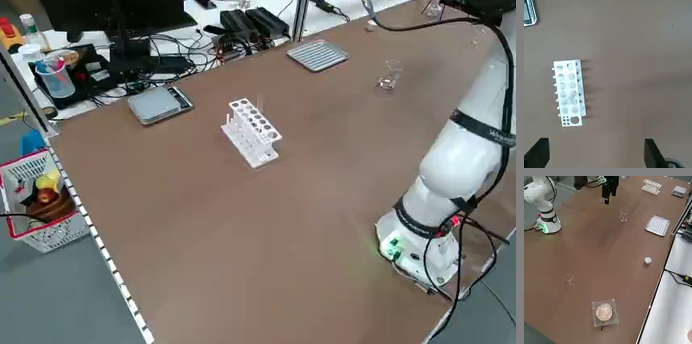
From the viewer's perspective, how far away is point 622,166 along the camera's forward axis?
0.692 meters

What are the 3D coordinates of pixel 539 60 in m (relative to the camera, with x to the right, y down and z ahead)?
(-0.257, -0.088, 0.609)

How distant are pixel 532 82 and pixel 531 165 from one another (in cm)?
57.4

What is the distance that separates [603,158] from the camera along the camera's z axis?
2.244 ft

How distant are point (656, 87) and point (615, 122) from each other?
0.213 metres

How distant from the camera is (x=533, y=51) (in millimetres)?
603

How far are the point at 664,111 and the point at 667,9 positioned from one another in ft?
1.232

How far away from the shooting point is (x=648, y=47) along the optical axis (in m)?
0.598

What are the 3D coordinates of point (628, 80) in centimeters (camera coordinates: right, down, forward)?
(7.6, -1.4, 62.1)

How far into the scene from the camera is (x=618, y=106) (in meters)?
0.640

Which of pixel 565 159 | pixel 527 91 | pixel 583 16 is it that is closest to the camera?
pixel 583 16

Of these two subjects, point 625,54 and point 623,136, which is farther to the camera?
point 623,136

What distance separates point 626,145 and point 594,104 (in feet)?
0.719

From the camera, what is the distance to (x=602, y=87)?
62.7 centimetres

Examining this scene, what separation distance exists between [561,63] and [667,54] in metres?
0.377

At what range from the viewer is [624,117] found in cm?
64.9

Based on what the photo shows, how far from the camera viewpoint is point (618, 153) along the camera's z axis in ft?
2.230

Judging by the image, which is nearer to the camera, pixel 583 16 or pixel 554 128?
pixel 583 16

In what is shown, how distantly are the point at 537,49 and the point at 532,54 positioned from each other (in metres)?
0.027

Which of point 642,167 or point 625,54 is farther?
point 642,167

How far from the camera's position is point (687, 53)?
60.0 cm

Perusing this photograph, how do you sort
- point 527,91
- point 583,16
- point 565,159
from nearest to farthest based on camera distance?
point 583,16, point 527,91, point 565,159

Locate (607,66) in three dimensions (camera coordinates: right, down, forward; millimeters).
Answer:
(-3, -64, 612)
